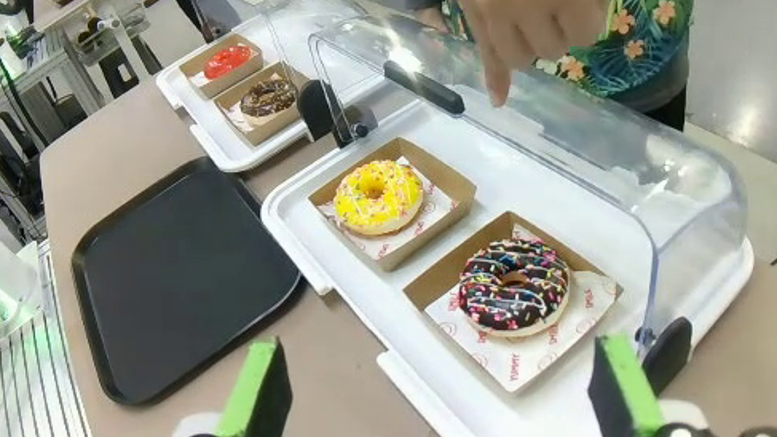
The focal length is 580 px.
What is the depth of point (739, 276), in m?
0.425
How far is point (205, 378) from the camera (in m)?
0.517
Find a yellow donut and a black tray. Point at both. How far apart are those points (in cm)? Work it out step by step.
Yellow donut: pixel (378, 200), depth ≈ 58.9 cm
Black tray: pixel (181, 273), depth ≈ 63.9 cm
Offset across the image ≈ 25.8 cm
Depth offset = 63.9 − 58.9 = 5.0 cm
Straight-line distance = √(offset across the image² + depth offset²) = √(25.8² + 5.0²) = 26.3 cm
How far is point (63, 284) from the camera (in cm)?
67.2
